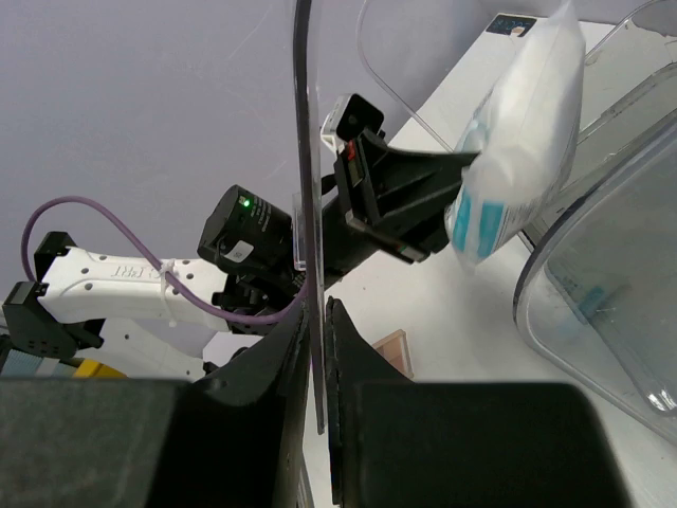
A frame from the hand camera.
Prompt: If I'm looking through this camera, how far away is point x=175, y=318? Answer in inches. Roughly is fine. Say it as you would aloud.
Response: sixteen inches

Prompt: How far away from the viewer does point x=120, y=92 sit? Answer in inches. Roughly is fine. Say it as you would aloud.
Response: twenty-seven inches

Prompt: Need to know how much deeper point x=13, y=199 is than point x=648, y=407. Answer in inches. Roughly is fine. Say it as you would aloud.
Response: sixteen inches

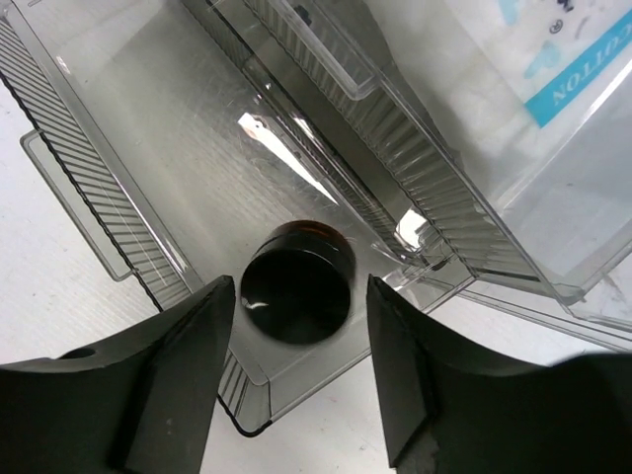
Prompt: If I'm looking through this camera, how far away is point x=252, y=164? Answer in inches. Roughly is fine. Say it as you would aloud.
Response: ten inches

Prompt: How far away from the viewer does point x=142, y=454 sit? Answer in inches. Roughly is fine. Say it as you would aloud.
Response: three inches

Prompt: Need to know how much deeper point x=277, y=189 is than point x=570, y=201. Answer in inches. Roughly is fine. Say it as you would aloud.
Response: six inches

